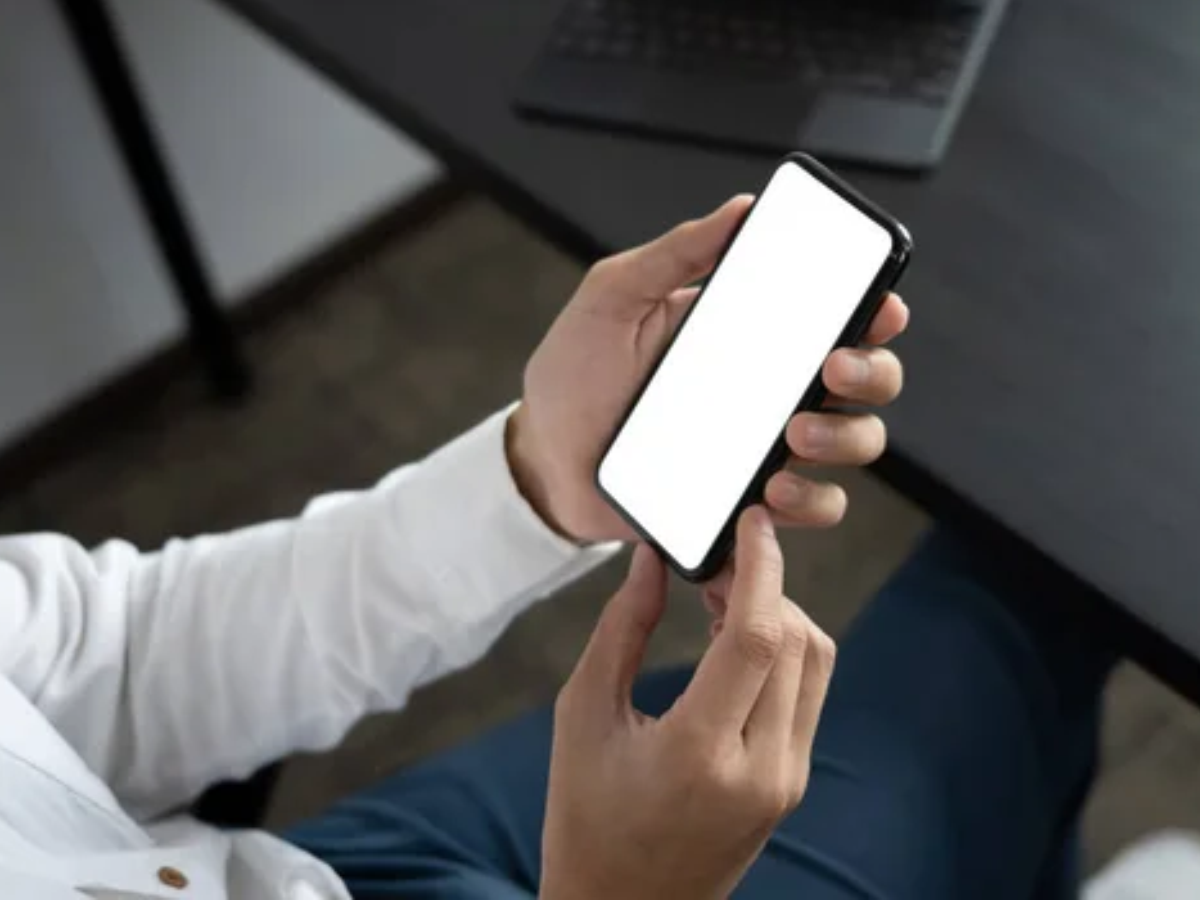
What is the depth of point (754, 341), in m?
0.565
